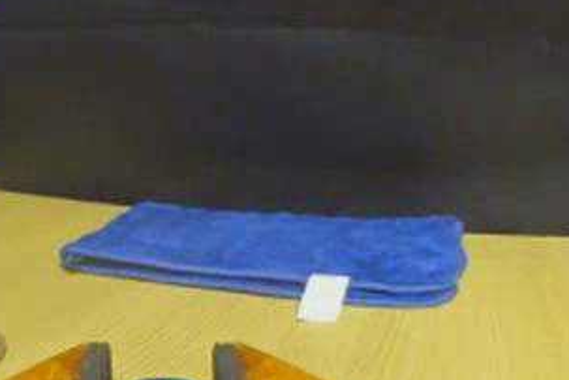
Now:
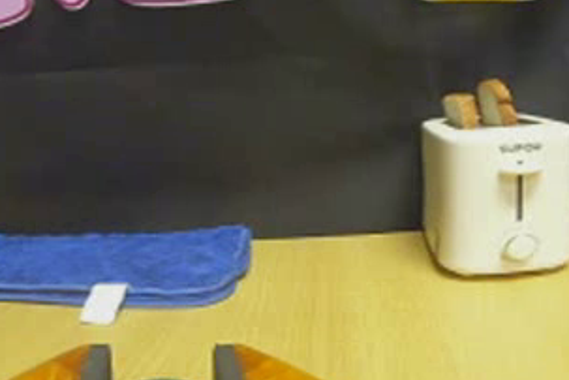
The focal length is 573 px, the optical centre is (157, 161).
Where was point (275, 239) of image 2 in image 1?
[484, 235]
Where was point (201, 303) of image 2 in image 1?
[429, 303]
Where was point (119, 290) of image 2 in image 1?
[339, 283]
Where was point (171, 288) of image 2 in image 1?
[397, 285]
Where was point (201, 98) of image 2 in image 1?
[438, 76]
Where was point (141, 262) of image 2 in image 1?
[358, 252]
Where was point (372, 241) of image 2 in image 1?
out of view
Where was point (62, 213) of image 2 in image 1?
[263, 187]
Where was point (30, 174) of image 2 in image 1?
[234, 140]
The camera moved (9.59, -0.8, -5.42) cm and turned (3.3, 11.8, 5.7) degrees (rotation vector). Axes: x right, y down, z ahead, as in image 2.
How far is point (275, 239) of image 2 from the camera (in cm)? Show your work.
Same point in image 1: (484, 235)
Lens distortion: too large to triangulate
Estimated depth ~ 57.5 cm
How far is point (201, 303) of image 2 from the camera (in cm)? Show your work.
Same point in image 1: (429, 303)
Lens distortion: too large to triangulate
Estimated depth ~ 43.7 cm
